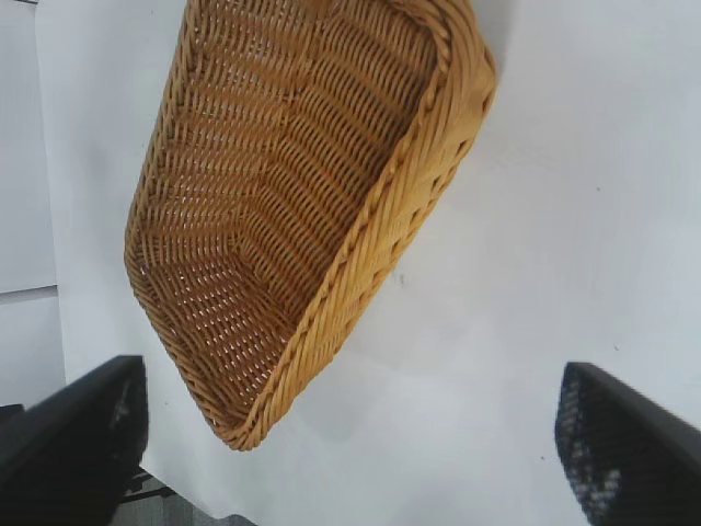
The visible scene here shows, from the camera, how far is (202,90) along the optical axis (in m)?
0.345

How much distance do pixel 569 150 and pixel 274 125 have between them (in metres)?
0.202

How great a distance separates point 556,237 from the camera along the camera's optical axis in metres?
0.265

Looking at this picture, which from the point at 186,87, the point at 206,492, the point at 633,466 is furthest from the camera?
the point at 206,492

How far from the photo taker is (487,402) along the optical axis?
0.302 m

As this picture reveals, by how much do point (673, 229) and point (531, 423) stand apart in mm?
119

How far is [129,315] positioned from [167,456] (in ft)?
0.497

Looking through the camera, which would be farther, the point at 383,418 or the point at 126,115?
the point at 126,115

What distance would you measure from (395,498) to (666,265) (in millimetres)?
221

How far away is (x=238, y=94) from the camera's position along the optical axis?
0.358 meters

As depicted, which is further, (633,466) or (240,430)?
(240,430)

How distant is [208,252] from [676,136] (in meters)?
0.308

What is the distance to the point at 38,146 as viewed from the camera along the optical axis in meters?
0.714

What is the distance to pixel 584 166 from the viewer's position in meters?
0.253

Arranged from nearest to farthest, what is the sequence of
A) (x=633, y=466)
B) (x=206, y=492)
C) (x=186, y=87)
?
(x=633, y=466) < (x=186, y=87) < (x=206, y=492)

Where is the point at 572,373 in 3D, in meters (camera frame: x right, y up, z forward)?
(0.044, -0.024, 0.114)

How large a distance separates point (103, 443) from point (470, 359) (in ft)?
0.767

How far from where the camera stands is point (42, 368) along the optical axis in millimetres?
748

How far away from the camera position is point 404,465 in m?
0.349

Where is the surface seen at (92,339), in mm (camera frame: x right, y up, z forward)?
(-319, -103, 667)

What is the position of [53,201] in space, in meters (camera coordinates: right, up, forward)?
(-0.390, 0.067, 0.710)

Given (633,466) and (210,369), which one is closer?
(633,466)

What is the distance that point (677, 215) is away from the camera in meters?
0.231
